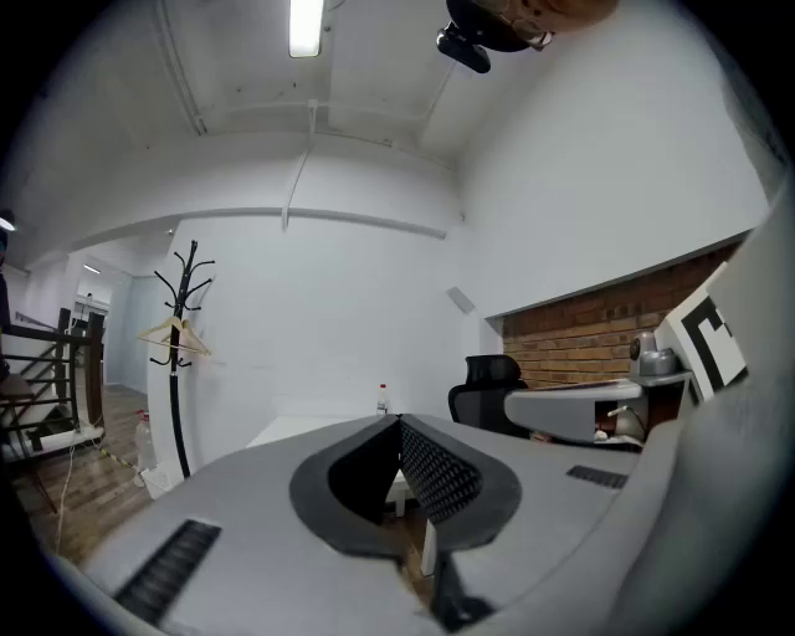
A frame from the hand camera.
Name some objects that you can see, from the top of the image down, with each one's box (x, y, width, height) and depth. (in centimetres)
- black office chair: [448, 355, 82, 83]; 85.4 cm
- large clear plastic bottle: [376, 384, 13, 32]; 103.0 cm

